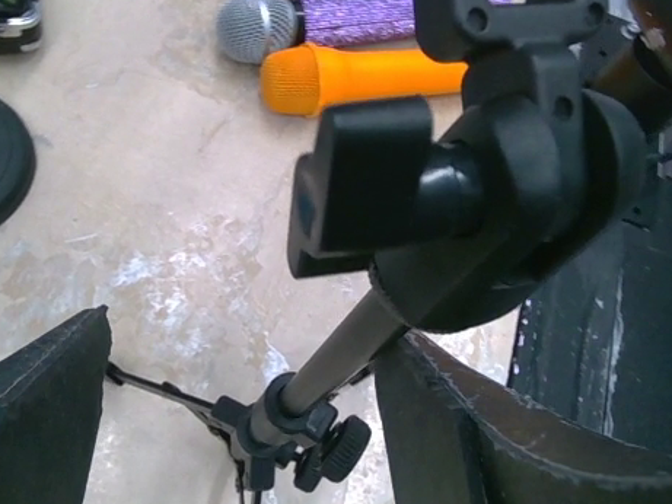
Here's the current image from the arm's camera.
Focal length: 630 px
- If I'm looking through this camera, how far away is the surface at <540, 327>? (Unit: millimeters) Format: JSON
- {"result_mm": 426}
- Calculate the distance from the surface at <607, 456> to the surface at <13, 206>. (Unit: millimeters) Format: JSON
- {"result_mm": 369}
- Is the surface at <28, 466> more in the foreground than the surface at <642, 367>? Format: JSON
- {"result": true}
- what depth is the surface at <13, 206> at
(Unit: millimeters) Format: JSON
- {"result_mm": 361}
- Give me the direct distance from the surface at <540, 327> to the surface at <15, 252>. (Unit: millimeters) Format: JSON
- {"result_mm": 334}
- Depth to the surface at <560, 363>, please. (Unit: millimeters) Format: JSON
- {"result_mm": 418}
